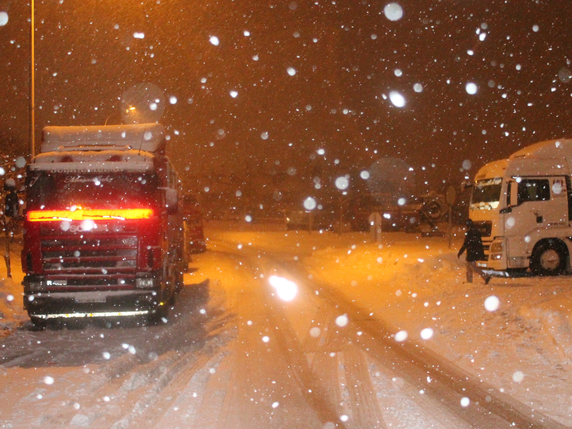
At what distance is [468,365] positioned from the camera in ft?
24.6

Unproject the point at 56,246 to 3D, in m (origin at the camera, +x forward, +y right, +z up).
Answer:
(10.00, -4.21, -0.59)

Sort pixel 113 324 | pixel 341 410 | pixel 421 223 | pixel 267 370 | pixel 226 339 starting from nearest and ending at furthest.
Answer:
pixel 341 410
pixel 267 370
pixel 226 339
pixel 113 324
pixel 421 223

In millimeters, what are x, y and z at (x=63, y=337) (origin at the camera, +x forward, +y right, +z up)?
(9760, -3979, -2209)

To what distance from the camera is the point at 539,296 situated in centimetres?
1157

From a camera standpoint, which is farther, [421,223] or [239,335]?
[421,223]

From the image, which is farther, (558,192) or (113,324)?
(558,192)

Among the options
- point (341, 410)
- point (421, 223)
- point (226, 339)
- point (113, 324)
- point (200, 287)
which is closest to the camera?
point (341, 410)

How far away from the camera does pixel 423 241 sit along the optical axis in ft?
90.8

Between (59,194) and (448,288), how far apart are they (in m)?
9.26

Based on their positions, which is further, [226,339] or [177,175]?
[177,175]

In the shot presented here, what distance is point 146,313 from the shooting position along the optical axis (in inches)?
420

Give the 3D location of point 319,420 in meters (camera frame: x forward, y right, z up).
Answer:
(5.57, 0.35, -2.12)

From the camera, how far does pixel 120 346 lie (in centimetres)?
885

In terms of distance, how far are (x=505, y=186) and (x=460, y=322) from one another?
22.3ft

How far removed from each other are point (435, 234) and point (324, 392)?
27.2m

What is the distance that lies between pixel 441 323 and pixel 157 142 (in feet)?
22.6

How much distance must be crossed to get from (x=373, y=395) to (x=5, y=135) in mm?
25434

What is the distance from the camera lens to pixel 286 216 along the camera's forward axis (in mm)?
55507

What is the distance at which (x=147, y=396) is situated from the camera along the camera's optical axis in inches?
245

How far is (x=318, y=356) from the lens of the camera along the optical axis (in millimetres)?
8181

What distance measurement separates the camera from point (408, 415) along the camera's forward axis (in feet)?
18.4

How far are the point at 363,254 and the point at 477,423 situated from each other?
16668 millimetres
